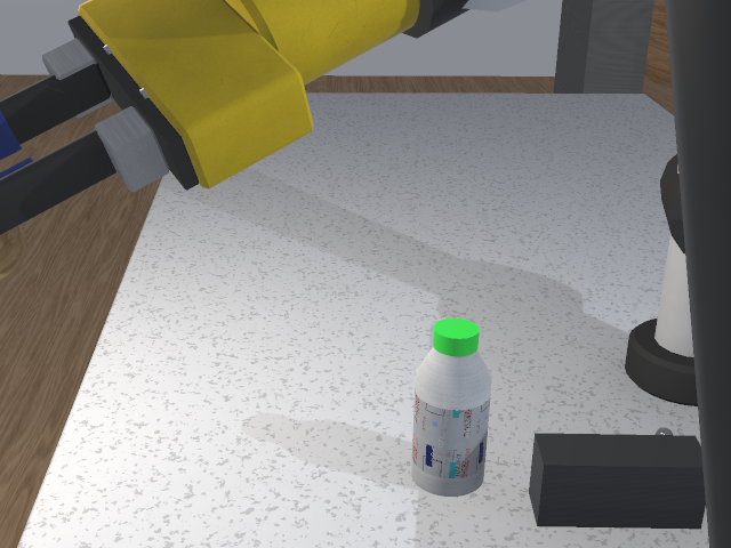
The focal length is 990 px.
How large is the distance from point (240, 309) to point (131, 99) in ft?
1.896

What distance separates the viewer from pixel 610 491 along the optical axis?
635 millimetres

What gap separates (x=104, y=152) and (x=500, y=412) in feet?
1.588

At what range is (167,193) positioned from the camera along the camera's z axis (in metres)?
1.229

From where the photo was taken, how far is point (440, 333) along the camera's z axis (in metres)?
0.642

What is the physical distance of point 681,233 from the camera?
73.8 cm

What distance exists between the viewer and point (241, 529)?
63.8 cm

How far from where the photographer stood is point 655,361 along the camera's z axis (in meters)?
0.788

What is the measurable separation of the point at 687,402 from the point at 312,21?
529mm

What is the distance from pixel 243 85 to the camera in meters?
0.354

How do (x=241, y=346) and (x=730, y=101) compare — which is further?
(x=241, y=346)

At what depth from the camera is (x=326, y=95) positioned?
1.709 meters

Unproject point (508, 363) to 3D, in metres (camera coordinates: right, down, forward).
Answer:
(0.123, 0.077, 0.846)

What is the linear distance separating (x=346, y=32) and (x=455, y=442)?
0.345 meters

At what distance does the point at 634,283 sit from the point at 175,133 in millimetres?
741

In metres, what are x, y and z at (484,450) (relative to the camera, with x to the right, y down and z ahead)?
(0.082, 0.121, 0.676)

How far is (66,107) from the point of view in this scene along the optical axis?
390 mm

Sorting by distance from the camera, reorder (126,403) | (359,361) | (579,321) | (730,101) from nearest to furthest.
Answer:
(730,101) → (126,403) → (359,361) → (579,321)

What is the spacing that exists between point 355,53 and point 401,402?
0.430 metres

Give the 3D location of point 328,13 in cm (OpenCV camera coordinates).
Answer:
(-1.4, -10.0, 38.0)

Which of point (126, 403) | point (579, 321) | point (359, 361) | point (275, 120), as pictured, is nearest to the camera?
point (275, 120)

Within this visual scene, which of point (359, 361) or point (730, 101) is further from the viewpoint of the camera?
point (359, 361)

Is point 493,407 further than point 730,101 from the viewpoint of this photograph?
Yes
